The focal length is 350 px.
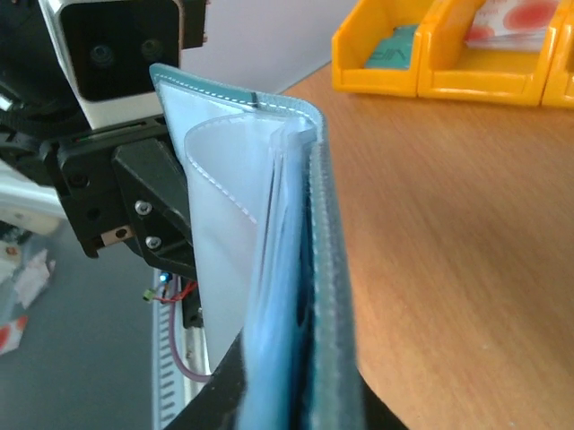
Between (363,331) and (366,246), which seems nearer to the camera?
(363,331)

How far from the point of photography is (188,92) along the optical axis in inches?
4.74

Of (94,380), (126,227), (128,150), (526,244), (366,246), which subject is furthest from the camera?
(94,380)

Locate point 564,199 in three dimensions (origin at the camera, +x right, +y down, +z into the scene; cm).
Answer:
(24.0, -1.1, 29.9)

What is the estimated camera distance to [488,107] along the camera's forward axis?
0.380 meters

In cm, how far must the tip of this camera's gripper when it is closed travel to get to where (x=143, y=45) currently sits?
11.8

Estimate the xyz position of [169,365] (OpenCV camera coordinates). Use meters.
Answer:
(-0.134, 0.177, 0.407)

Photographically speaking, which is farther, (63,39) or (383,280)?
(383,280)

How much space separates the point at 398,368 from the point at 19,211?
26.87 inches

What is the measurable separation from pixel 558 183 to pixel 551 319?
4.84 inches

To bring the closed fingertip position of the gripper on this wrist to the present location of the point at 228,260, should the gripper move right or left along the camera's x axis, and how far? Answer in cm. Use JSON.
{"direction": "left", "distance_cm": 2.1}

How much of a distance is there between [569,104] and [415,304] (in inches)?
8.91

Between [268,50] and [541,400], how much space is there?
0.590 meters

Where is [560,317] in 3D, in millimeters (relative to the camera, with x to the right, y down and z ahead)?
(206, 79, 261)

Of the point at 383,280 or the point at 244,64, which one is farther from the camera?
the point at 244,64

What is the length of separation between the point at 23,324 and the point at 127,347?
10.67 inches

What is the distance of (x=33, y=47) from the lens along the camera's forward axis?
0.583 feet

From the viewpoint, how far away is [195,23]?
0.138 m

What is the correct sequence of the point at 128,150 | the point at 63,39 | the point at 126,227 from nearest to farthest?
the point at 63,39
the point at 128,150
the point at 126,227

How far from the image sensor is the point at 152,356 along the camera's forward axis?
42.5cm

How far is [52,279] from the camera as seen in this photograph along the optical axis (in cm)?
61.3

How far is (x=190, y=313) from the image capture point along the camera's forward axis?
0.418 metres

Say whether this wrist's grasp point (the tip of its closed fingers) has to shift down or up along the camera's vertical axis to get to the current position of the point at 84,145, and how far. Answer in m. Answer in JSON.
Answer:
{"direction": "up", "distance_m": 0.062}

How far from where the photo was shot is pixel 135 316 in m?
0.473

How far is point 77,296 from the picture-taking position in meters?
0.555

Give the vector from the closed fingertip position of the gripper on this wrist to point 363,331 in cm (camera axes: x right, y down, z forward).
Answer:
(7.3, 7.6, 23.1)

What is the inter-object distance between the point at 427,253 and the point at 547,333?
0.355 feet
